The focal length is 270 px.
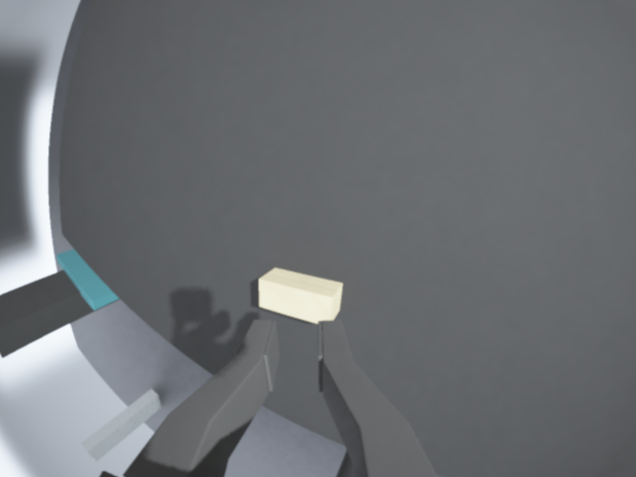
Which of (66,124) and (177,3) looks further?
(66,124)

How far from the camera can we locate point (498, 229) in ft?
0.58

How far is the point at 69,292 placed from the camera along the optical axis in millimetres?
1018

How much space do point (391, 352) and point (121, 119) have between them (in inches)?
17.93

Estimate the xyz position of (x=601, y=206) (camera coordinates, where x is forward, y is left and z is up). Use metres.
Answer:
(0.134, -0.231, 0.026)

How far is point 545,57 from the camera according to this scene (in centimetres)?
12.5

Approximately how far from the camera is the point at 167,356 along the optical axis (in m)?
2.00

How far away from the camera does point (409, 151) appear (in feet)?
0.62

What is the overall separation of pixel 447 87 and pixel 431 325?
0.19 metres

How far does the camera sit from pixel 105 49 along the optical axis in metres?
0.29

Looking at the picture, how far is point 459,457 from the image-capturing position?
0.23 meters

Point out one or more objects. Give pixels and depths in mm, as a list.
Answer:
- block (300, 295): 218 mm

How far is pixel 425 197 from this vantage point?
0.19 m

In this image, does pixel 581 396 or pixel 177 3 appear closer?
pixel 581 396

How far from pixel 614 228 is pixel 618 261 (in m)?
0.03

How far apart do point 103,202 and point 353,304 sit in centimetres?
43.0

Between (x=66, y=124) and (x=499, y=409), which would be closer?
(x=499, y=409)

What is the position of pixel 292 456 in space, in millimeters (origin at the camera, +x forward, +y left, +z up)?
(1781, 218, -1844)
